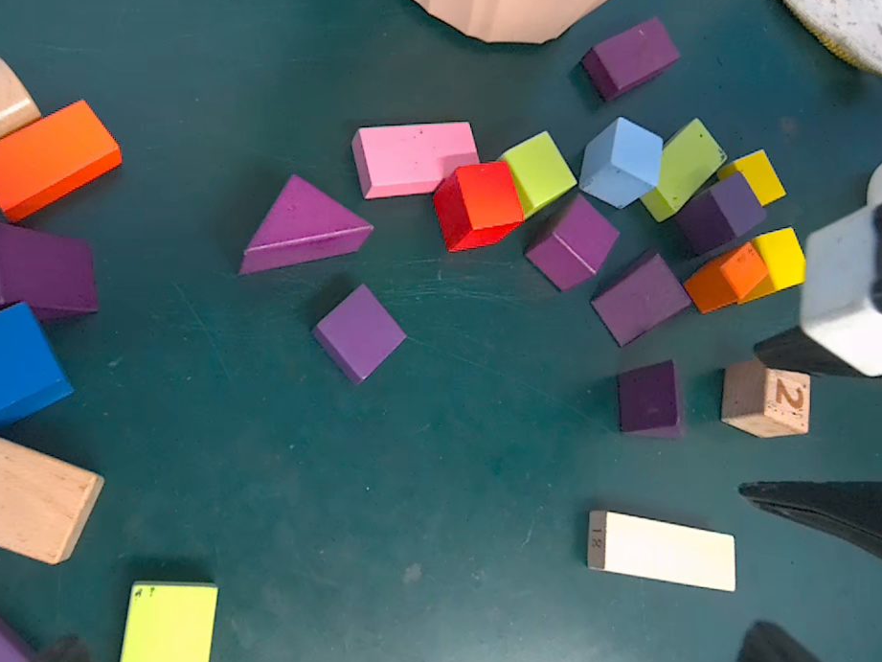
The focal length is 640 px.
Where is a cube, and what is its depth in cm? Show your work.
Location: (358, 332)
Opposite edges: (336, 306), (382, 362)
Apparent span = √((382 − 336)² + (362 − 306)²) = 72 px
Real span ≈ 3.0 cm
Depth = focal length × real span ÷ apparent span = 640 × 3.0 ÷ 72 = 26.7 cm
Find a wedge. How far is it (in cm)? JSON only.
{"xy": [306, 229], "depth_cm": 26.8}
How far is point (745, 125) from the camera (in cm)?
41.7
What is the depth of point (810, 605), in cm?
34.1
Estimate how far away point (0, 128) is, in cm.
25.2
